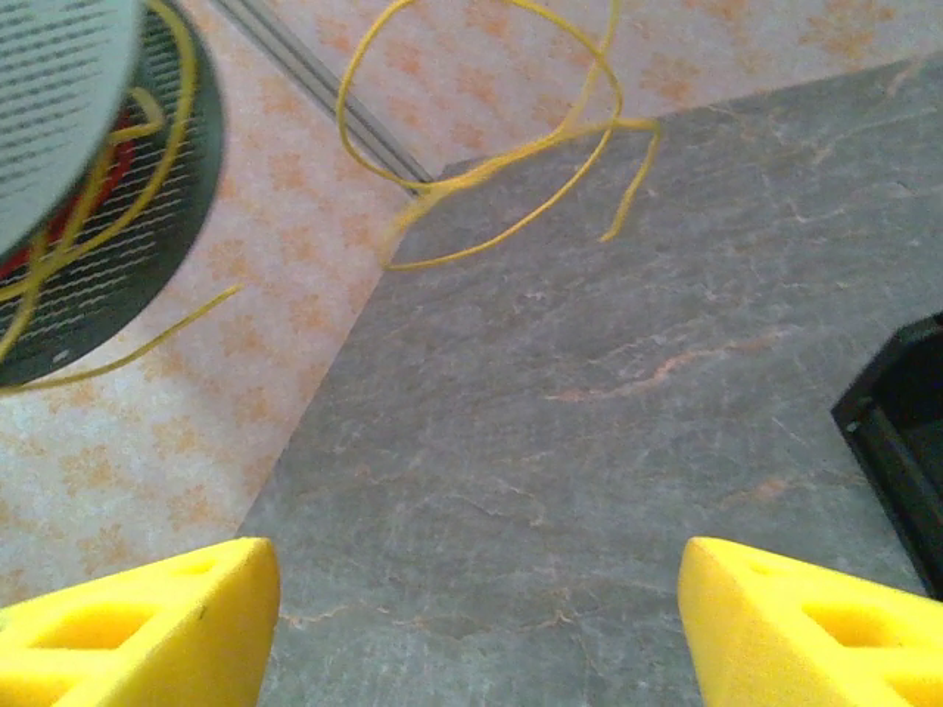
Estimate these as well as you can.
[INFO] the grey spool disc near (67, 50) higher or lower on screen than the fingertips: higher
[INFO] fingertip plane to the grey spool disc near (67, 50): 11.8 cm
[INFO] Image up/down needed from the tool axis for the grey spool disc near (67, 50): up
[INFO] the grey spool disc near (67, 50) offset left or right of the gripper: left: 12.0 cm
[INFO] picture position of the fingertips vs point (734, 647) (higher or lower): higher
